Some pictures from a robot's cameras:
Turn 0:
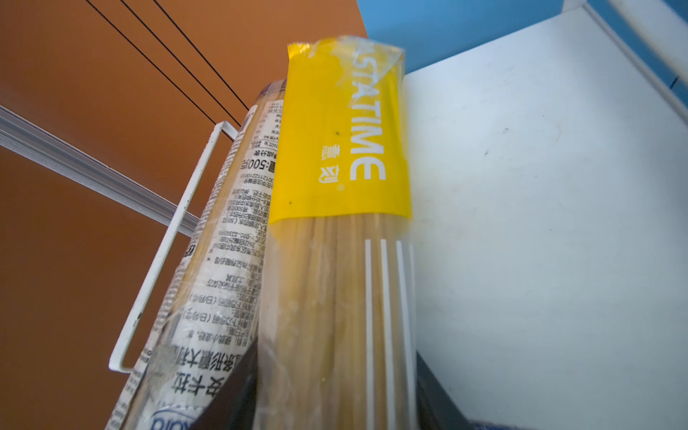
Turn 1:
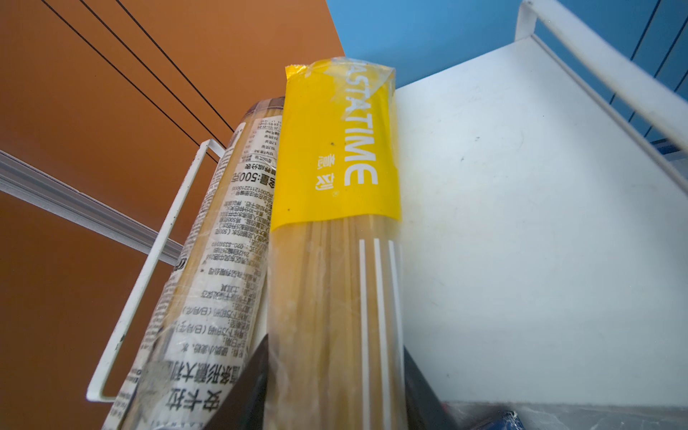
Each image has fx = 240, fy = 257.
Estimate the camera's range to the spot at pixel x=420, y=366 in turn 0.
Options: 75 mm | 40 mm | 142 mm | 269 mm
75 mm
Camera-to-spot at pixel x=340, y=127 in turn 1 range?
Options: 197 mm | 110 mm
110 mm
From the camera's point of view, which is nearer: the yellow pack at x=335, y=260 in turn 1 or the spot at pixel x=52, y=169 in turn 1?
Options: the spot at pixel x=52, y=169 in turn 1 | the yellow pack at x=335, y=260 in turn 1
the yellow pack at x=335, y=260 in turn 1
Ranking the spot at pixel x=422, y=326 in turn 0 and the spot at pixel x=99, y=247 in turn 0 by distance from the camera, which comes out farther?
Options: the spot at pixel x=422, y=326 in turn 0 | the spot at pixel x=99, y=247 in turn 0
the spot at pixel x=99, y=247 in turn 0
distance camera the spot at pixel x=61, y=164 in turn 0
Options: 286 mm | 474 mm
474 mm
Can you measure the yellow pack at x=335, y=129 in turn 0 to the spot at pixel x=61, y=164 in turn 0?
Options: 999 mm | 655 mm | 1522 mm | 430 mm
655 mm
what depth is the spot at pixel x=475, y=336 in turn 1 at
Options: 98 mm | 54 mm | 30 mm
98 mm
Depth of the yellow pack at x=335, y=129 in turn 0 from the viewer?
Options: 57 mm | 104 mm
104 mm
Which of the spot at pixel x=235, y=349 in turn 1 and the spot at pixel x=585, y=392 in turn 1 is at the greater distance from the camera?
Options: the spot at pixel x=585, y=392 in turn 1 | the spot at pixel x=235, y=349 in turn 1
the spot at pixel x=235, y=349 in turn 1
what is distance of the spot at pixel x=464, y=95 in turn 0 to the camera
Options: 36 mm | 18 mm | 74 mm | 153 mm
153 mm
